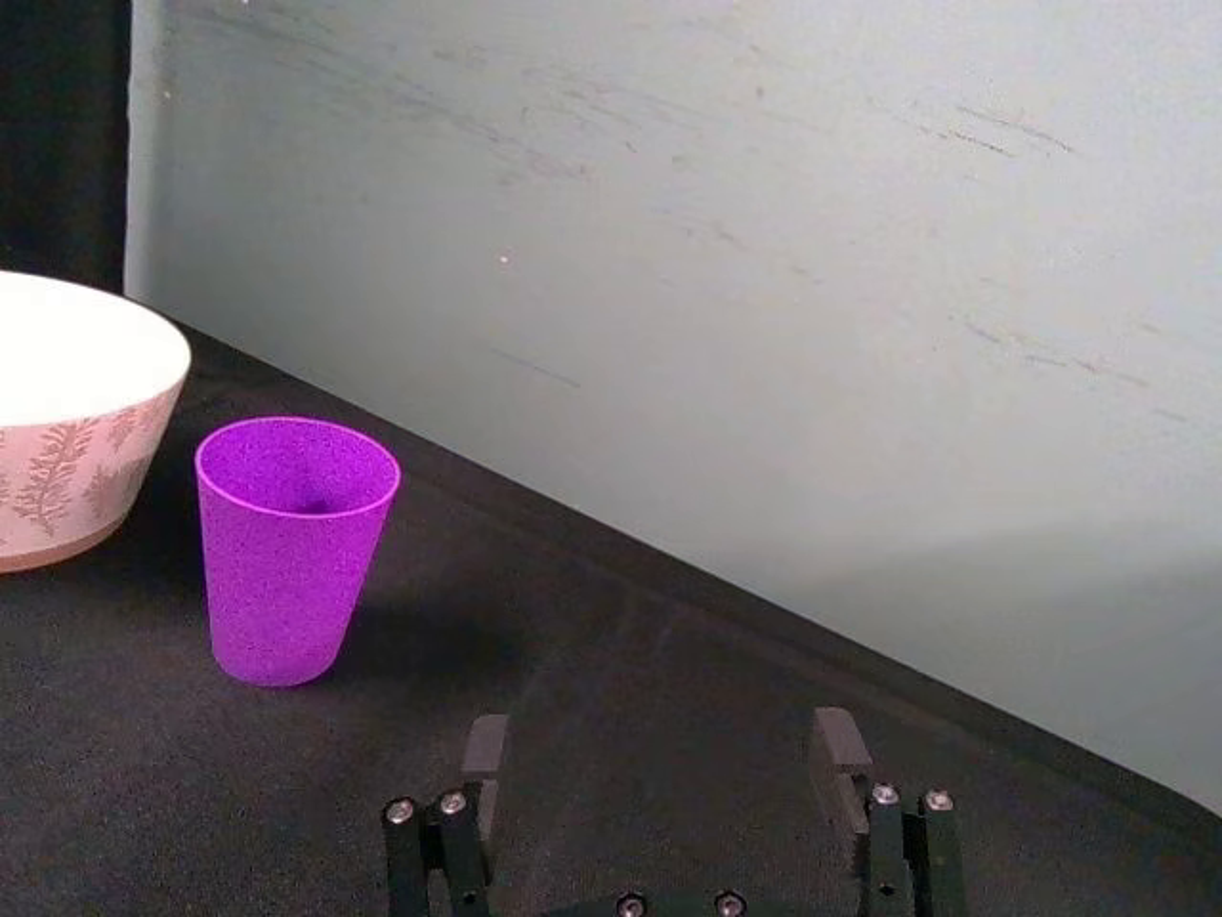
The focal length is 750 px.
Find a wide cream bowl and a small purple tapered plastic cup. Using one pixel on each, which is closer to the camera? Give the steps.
Wide cream bowl: pixel (96, 363), depth ~ 33.6 cm
Small purple tapered plastic cup: pixel (294, 488), depth ~ 28.9 cm
Comparison: 28.9 < 33.6
Closer: small purple tapered plastic cup
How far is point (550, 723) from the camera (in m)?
0.314
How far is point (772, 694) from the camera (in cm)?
37.2
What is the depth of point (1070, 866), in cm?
34.7
